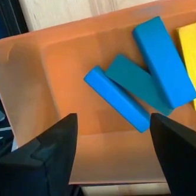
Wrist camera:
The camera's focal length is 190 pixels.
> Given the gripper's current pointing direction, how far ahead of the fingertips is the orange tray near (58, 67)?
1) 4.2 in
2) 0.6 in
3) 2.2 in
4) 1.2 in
1
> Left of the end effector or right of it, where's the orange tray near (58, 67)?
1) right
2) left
2
